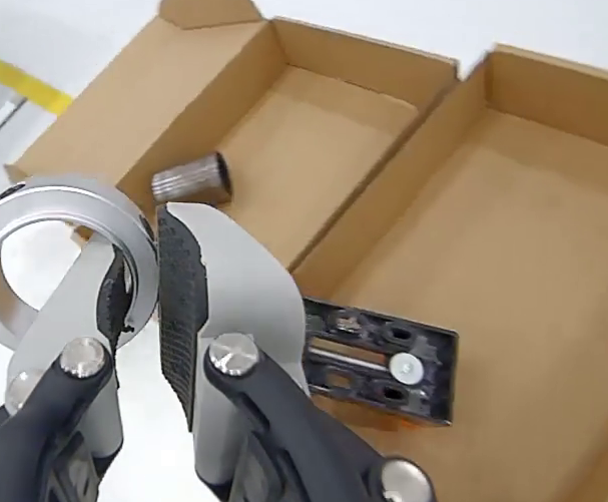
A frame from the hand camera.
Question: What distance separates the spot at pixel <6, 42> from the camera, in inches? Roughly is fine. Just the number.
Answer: 81

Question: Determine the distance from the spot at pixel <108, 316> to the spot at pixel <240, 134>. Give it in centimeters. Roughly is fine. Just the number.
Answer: 45

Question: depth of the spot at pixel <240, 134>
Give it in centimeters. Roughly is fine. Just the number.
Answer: 53

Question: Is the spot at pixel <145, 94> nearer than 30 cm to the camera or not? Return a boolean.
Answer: false

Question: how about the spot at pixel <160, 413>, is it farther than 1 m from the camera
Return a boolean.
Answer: false

